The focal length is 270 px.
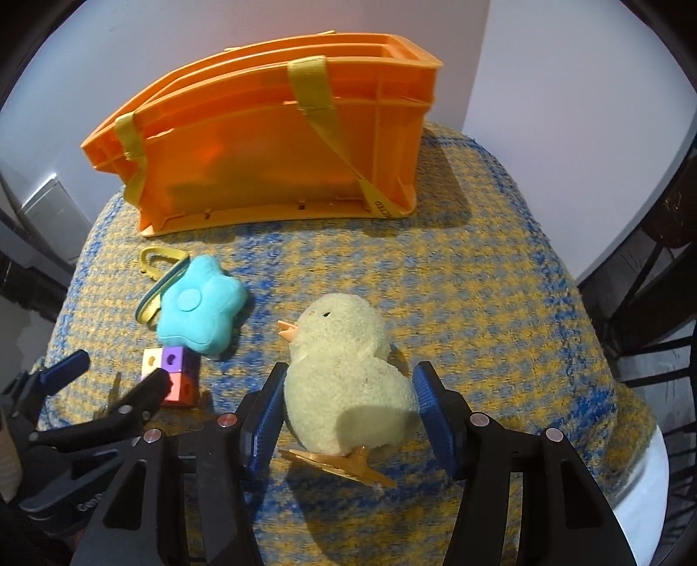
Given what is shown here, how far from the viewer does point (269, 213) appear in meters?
0.223

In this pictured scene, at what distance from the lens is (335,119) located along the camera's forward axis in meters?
0.138

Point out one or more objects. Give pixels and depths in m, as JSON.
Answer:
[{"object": "orange basket", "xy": [270, 144], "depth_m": 0.162}]

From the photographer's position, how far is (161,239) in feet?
0.745

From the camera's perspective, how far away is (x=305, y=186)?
20.4cm

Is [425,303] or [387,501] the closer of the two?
[387,501]

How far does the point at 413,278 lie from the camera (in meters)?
0.194

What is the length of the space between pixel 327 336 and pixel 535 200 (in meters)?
0.251

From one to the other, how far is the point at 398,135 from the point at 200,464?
0.198 meters

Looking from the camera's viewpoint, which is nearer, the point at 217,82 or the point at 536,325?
the point at 217,82

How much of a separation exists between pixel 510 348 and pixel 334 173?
0.185 meters

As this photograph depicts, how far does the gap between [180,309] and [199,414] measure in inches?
3.00

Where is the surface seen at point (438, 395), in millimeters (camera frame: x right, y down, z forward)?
(34, 36, 88)

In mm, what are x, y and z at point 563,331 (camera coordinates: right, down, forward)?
(178, 30, 161)

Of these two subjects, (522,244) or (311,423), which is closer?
(311,423)

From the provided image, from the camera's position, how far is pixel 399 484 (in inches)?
5.02

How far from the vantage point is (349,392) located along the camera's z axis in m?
0.089

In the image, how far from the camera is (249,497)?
0.409ft
